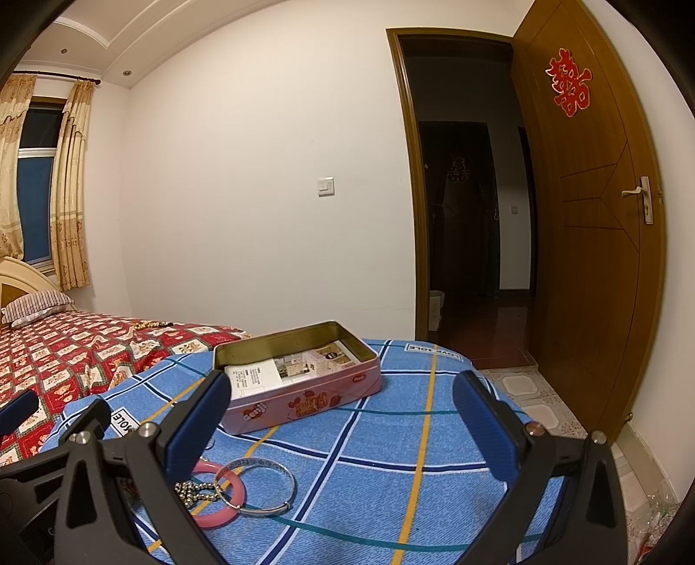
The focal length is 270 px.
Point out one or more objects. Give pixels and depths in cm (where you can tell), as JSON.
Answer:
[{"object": "dark doorway", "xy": [469, 217], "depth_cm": 255.7}, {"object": "silver bangle", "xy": [256, 487]}, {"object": "tin", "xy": [302, 387], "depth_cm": 27.1}, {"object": "pink bangle", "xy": [217, 500]}, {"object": "open wooden door", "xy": [595, 244]}]

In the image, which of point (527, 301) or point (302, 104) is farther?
point (527, 301)

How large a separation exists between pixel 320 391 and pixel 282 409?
0.05 meters

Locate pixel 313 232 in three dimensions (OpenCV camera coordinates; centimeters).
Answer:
(-13.8, -33.9, 138.4)

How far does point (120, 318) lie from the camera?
818 millimetres

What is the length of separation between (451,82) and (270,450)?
139.78 inches

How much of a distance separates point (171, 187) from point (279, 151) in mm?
890

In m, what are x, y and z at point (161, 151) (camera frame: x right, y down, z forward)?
(-1.356, -1.103, 1.470)

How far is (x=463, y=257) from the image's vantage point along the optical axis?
267.5cm

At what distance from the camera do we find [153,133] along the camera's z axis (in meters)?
1.45

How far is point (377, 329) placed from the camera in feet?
4.74

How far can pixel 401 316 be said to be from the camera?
139.4 cm

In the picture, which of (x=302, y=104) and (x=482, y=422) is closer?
(x=482, y=422)

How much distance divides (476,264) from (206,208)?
264.7 cm

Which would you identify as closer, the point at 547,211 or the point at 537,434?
the point at 537,434

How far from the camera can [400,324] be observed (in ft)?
4.62

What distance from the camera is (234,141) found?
1348mm

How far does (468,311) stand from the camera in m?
2.44
